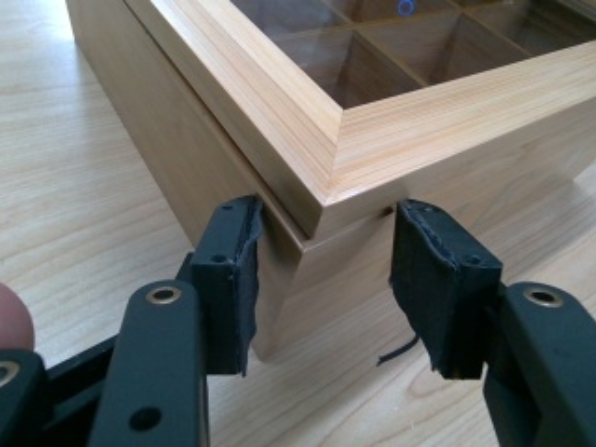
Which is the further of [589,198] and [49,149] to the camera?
[589,198]

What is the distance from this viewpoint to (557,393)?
0.052m

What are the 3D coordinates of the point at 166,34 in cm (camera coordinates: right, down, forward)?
(-3.8, -5.4, 11.4)

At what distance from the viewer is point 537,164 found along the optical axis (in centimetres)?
17.1

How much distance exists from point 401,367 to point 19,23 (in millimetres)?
297

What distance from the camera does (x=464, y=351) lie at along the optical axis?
0.077 m

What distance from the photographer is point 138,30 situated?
0.142 metres

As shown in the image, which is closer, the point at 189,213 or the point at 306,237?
the point at 306,237

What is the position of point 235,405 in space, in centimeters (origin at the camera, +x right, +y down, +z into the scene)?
(-2.2, 6.3, 14.0)

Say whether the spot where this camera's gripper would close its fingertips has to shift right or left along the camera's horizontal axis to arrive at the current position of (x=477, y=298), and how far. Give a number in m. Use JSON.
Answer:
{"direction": "right", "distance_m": 0.025}

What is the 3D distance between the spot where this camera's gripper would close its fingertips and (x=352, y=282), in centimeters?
2.7

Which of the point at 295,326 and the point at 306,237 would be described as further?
the point at 295,326

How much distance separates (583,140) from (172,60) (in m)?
0.184

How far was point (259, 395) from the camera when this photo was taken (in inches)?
5.66

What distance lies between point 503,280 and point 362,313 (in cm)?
8.1

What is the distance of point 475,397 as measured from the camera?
6.32 inches

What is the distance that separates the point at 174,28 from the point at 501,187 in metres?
0.135

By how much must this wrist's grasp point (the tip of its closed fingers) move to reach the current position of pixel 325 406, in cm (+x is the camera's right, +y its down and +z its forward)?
(0.3, 6.0, 3.3)

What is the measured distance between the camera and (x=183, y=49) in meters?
0.106

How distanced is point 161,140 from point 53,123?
0.079 m

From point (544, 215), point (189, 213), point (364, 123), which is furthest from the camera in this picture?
point (544, 215)

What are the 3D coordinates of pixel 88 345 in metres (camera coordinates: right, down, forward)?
(-0.075, 0.044, 0.141)

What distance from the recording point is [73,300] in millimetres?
149

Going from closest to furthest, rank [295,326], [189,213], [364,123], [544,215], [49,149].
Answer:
[364,123] < [295,326] < [189,213] < [49,149] < [544,215]

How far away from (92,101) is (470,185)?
19.7 cm

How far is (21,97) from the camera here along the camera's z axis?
0.680 ft

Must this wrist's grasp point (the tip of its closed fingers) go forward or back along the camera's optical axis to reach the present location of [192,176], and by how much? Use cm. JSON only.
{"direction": "forward", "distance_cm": 3.0}
